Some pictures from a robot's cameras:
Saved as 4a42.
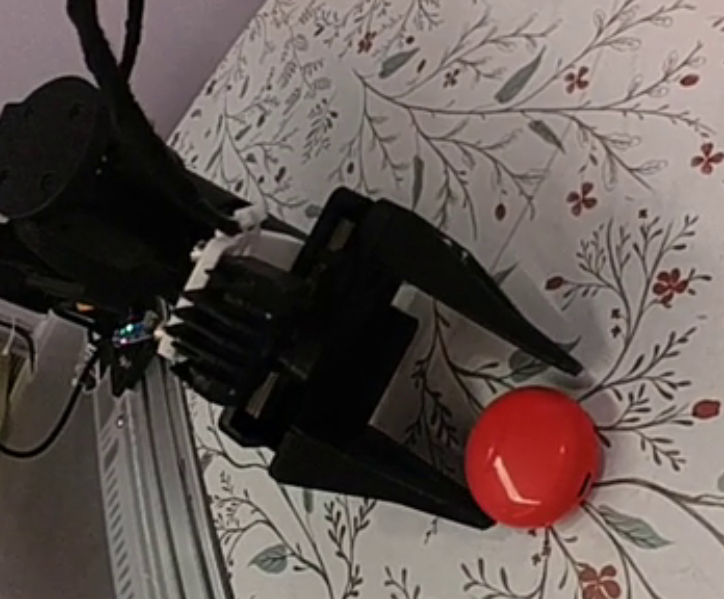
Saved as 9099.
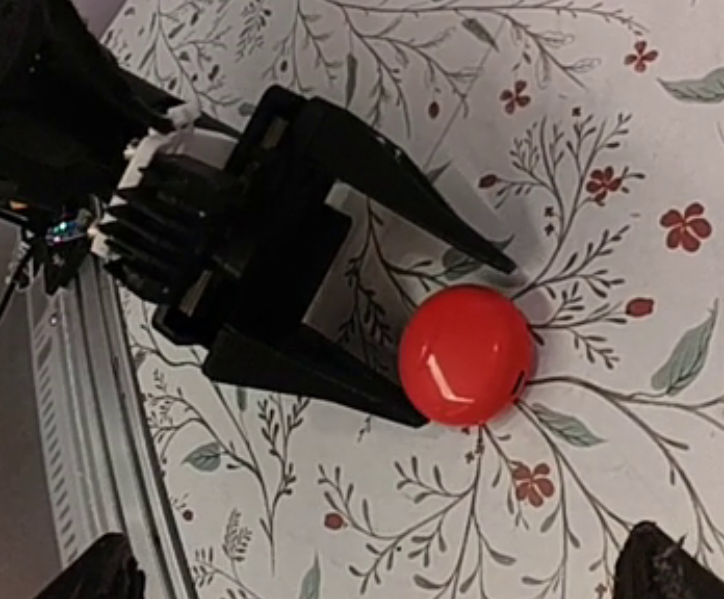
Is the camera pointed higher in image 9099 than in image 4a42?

no

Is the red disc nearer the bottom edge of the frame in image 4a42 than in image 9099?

yes

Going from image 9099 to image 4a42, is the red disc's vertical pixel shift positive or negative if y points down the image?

positive

